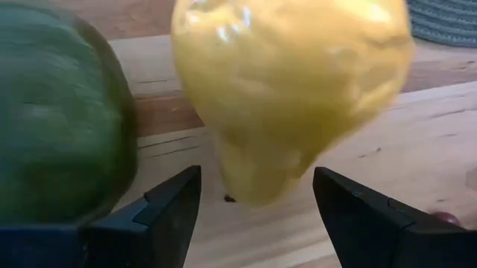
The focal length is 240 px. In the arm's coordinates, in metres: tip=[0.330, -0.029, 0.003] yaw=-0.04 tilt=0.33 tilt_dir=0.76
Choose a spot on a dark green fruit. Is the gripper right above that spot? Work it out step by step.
Dark green fruit: at (60, 112)
Spot straight below the gripper: (262, 178)
Gap right in the picture ≈ -0.069 m
Gap up in the picture ≈ 0.030 m
Picture right, in the arm's axes = (cos(yaw), sin(yaw)) = (cos(-0.04), sin(-0.04)) = (0.999, -0.040)
Picture up, in the arm's axes = (-sin(yaw), cos(yaw)) = (0.040, 0.999)
Move = gap right · picture right + gap up · picture up = -0.069 · (0.999, -0.040) + 0.030 · (0.040, 0.999) = (-0.068, 0.033) m
Target = tip + move = (0.330, -0.029) + (-0.068, 0.033) = (0.262, 0.004) m
Length of the move = √((-0.068)² + 0.033²) = 0.076 m
Lined up (within 0.02 m)? 0.076 ≥ 0.02, so no
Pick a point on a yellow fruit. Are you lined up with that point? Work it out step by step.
Yellow fruit: at (287, 88)
Spot straight below the gripper: (262, 178)
Gap right in the picture ≈ -0.005 m (measured parallel to the ground, though from here the point appears right of the landing spot)
Gap up in the picture ≈ 0.037 m
Picture right, in the arm's axes = (cos(yaw), sin(yaw)) = (cos(-0.04), sin(-0.04)) = (0.999, -0.040)
Picture up, in the arm's axes = (-sin(yaw), cos(yaw)) = (0.040, 0.999)
Move = gap right · picture right + gap up · picture up = -0.005 · (0.999, -0.040) + 0.037 · (0.040, 0.999) = (-0.004, 0.037) m
Target = tip + move = (0.330, -0.029) + (-0.004, 0.037) = (0.326, 0.008) m
Length of the move = √((-0.004)² + 0.037²) = 0.037 m
Lined up (within 0.02 m)? 0.037 ≥ 0.02, so no
